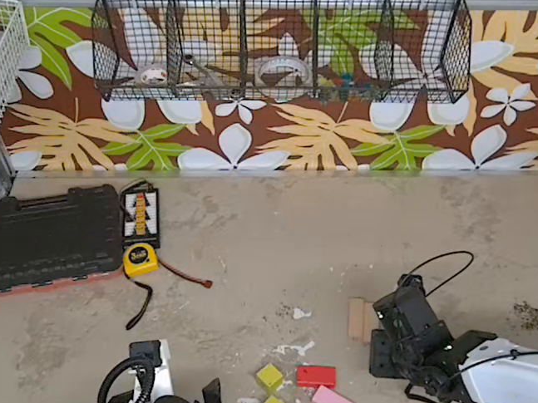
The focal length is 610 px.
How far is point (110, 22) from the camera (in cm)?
96.3
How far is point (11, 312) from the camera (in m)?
1.031
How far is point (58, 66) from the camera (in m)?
1.069
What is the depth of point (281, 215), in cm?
117.5
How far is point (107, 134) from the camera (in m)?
1.192
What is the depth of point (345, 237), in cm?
114.2
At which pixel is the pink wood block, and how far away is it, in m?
(325, 397), 0.921 m
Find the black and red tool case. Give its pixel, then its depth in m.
(9, 242), 1.071 m
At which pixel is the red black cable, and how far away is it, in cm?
(204, 282), 106.6 cm
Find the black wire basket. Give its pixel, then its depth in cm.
(199, 34), 100.0 cm
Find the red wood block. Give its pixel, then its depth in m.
(304, 376), 0.945 m
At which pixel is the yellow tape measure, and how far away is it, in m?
(140, 258), 1.067 m
